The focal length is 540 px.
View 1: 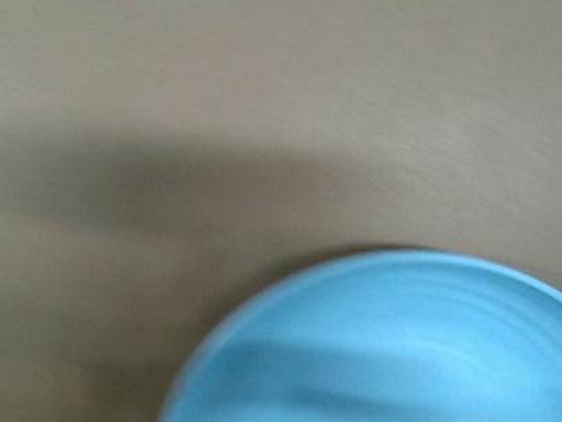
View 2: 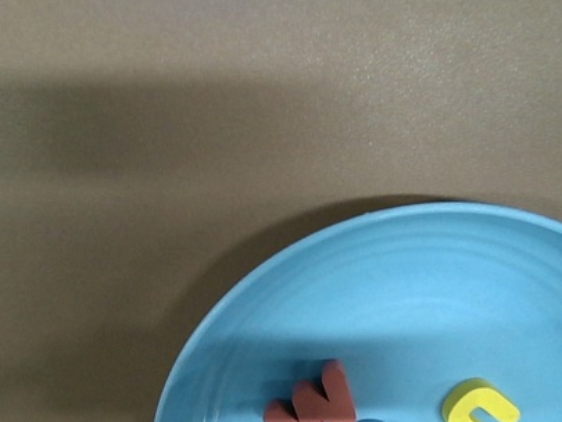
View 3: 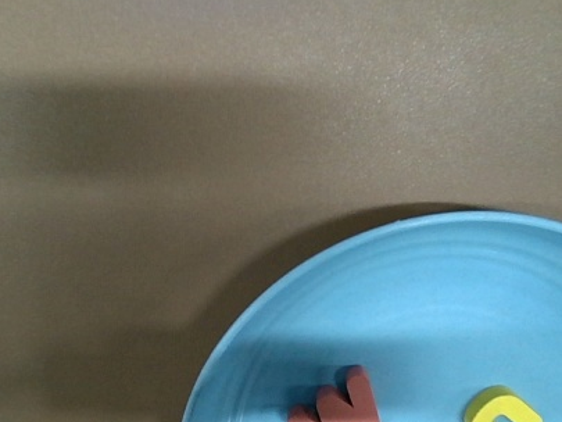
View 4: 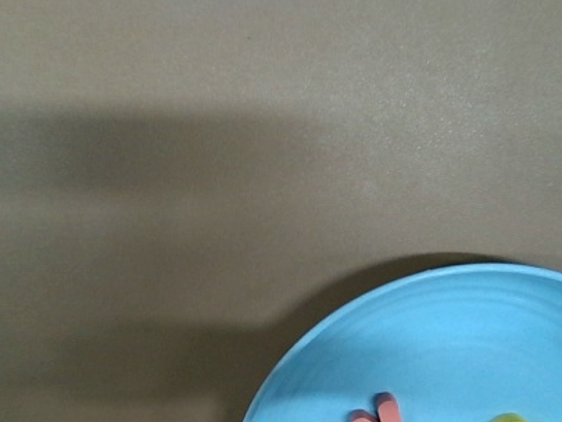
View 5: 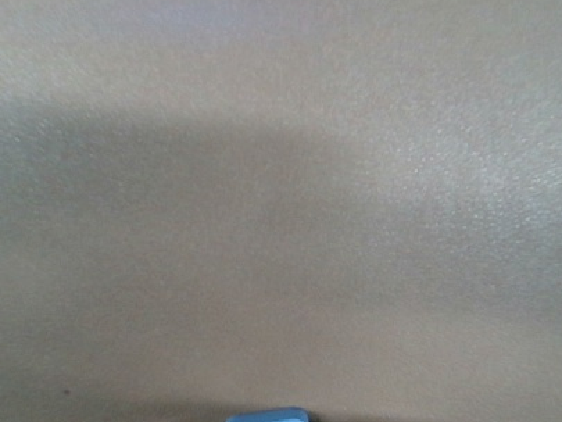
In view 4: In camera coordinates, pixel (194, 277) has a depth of 22 cm.
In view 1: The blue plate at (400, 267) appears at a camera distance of 19 cm.
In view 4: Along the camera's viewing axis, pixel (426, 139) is 21 cm out.
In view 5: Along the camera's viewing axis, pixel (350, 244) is 14 cm out.
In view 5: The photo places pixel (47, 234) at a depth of 14 cm.
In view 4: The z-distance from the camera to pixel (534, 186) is 21 cm.
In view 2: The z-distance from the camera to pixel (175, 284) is 19 cm.
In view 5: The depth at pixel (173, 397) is 14 cm.
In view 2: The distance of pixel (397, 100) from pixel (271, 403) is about 12 cm.
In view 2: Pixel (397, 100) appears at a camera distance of 18 cm.
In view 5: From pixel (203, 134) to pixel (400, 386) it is 9 cm.
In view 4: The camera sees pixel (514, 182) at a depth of 21 cm.
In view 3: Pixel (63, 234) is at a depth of 19 cm.
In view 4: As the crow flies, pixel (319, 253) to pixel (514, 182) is 8 cm.
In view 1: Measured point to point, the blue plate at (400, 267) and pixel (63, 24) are 16 cm apart.
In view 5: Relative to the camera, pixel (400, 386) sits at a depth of 14 cm.
